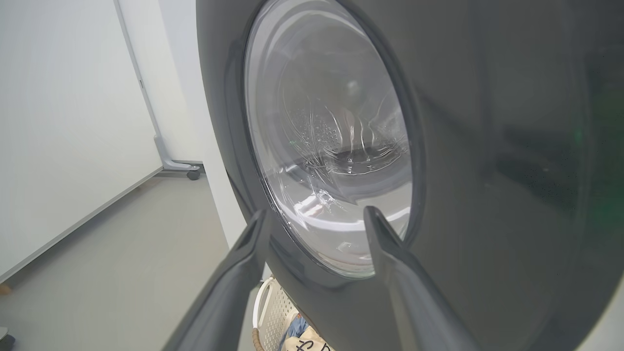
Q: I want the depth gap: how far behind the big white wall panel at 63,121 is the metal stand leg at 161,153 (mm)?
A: About 431 millimeters further away.
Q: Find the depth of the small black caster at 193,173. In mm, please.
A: 1255 millimeters, roughly.
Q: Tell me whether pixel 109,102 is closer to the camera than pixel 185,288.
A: No.
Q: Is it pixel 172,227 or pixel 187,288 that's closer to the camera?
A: Pixel 187,288 is the nearer one.
